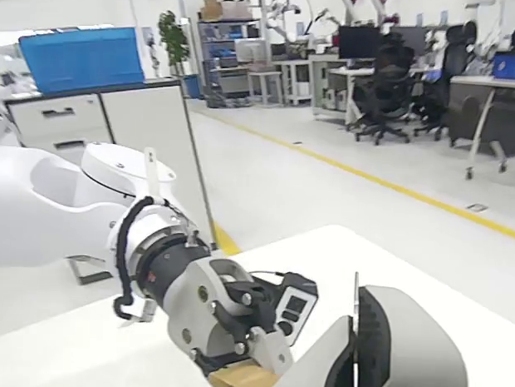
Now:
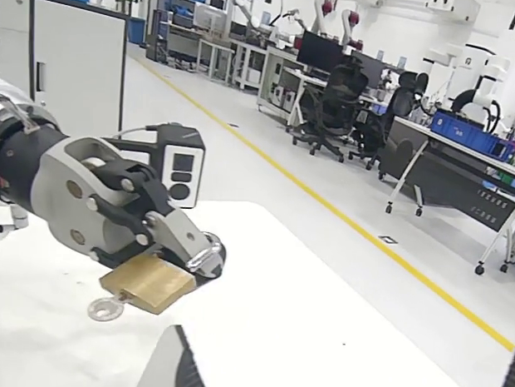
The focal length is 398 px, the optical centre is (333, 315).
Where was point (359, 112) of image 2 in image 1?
[413, 86]
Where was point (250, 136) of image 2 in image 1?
[315, 148]
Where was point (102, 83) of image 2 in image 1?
[173, 148]
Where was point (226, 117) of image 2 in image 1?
[289, 137]
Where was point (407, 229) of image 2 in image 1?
[495, 190]
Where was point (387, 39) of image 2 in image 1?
[422, 0]
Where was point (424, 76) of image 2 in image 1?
[471, 24]
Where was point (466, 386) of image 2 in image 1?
out of view
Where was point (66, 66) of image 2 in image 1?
[140, 144]
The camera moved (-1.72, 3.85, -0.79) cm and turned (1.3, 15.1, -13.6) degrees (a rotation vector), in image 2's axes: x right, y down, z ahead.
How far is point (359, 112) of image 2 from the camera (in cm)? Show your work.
Match in image 1: (413, 86)
Lens distortion: small
Corrected for the turn = (413, 86) rotated by (-1.3, -15.1, 13.6) degrees = (356, 117)
Parallax in y = 117 - 112 = 5 px, too small to triangulate
Estimated depth ≈ 477.8 cm
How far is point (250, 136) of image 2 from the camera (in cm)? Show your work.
Match in image 1: (315, 148)
Lens distortion: small
Corrected for the turn = (315, 148) rotated by (-1.3, -15.1, 13.6) degrees = (249, 141)
Parallax in y = 141 - 136 = 5 px, too small to triangulate
Estimated depth ≈ 418.5 cm
